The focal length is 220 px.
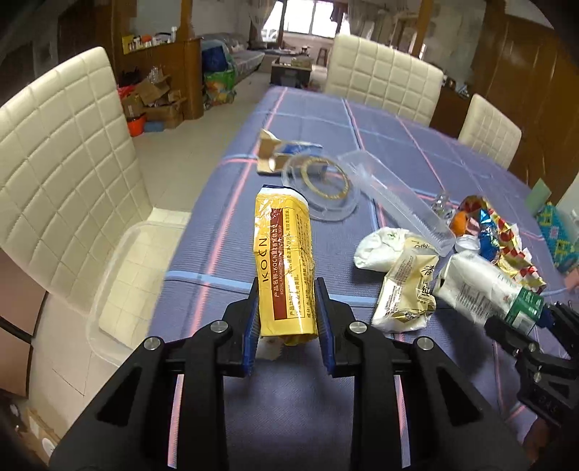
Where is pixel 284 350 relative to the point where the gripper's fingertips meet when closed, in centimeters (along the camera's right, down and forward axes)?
(-0.3, 4.8, 1.1)

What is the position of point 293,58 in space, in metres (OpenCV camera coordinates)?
(0.073, -2.569, 2.569)

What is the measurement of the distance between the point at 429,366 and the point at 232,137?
6.536 feet

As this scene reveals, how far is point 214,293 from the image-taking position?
16.1 centimetres

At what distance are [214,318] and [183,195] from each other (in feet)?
4.334

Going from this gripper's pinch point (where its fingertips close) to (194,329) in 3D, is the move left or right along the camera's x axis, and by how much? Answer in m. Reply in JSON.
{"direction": "left", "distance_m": 0.068}

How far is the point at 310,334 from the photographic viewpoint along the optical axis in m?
0.094

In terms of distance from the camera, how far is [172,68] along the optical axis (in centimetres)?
147.0

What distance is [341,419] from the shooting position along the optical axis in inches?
4.39

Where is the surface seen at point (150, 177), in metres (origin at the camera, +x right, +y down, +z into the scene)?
(-0.996, -0.400, 1.356)

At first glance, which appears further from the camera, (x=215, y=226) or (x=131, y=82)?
(x=131, y=82)

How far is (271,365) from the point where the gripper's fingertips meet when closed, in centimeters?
5.7

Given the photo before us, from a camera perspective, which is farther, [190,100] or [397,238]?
[190,100]

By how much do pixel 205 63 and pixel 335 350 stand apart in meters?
2.833

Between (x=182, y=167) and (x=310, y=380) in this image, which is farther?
(x=182, y=167)

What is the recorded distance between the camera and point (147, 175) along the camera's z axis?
53.74 inches

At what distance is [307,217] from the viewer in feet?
0.424

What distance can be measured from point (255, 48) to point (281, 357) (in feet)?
19.768

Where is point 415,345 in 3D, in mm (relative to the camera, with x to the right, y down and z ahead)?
(45, 40, 62)

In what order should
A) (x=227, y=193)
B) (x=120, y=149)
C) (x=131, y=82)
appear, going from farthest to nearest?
1. (x=131, y=82)
2. (x=120, y=149)
3. (x=227, y=193)

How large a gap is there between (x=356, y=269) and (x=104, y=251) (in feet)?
1.774

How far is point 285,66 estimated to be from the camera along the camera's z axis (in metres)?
2.533

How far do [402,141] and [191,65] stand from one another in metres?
2.110

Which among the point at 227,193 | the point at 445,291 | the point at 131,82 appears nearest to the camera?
the point at 445,291

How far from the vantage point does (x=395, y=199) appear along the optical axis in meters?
0.263

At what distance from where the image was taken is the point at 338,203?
0.241m

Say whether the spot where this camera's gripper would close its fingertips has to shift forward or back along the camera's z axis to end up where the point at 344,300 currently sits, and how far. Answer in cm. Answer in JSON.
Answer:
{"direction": "forward", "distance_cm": 4.1}
